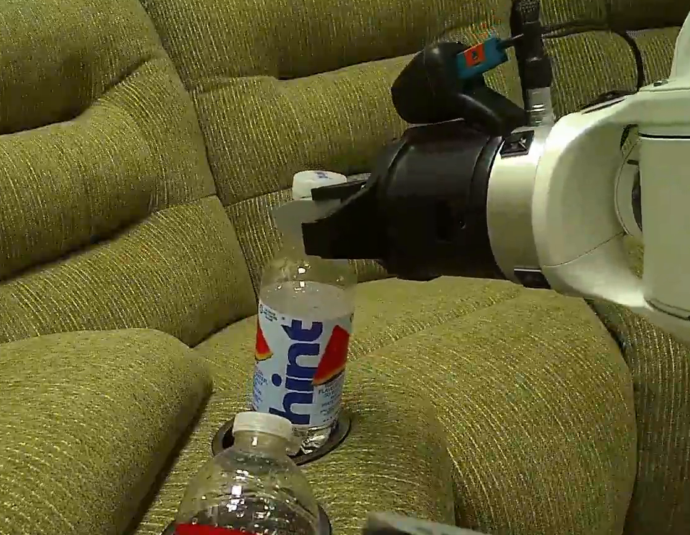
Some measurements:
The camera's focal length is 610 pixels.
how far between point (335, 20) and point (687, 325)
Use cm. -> Approximately 104.9cm
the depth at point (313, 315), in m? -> Approximately 0.377m
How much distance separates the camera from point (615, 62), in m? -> Approximately 1.214m
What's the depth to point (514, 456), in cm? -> Approximately 61.4cm
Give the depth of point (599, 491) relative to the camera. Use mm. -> Approximately 662mm
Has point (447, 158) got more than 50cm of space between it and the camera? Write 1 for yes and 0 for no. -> 0
